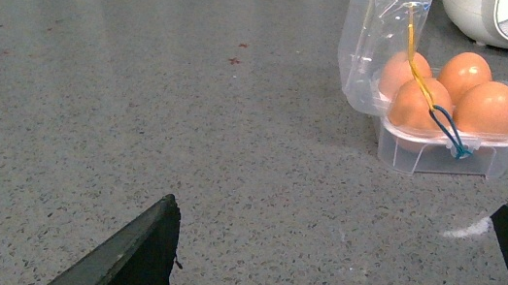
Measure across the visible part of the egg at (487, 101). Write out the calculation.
Real span ≈ 3.6 cm
Opposite edges: (486, 134), (489, 82)
Apparent span = sqrt((489 - 486)^2 + (134 - 82)^2) = 52 px
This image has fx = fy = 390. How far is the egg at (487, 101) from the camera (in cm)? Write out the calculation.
Depth = focal length * real span / apparent span = 390 * 3.6 / 52 = 27.0 cm
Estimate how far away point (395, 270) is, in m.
0.202
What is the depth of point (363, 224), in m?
0.228
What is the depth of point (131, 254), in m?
0.076
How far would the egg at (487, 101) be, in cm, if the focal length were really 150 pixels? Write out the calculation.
Depth = focal length * real span / apparent span = 150 * 3.6 / 52 = 10.4 cm
